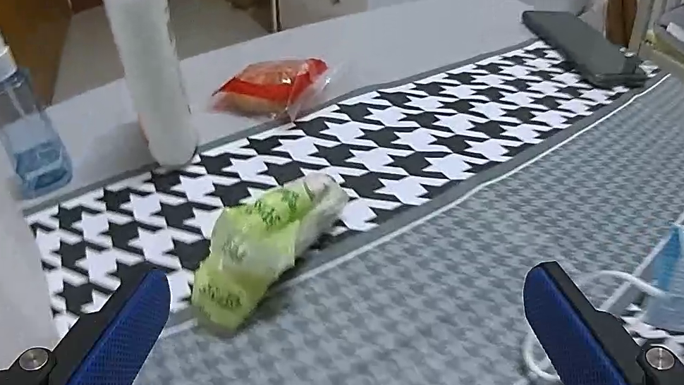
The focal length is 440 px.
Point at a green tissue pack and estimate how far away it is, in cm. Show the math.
Location: (265, 249)
Edge pixels: (222, 210), (289, 270)
Apparent size = √((289 - 222)² + (270 - 210)²) = 90 px
Real size ≈ 3.9 cm
Distance = focal length · real size / apparent size = 440 · 3.9 / 90 = 19.1 cm
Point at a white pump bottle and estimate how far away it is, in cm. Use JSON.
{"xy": [145, 44], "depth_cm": 22.4}
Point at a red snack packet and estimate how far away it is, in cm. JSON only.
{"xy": [272, 87], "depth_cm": 31.3}
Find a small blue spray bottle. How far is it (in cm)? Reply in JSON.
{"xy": [22, 122], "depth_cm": 23.0}
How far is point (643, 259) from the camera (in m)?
0.197
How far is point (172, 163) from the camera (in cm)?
27.1
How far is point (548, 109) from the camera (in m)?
0.319
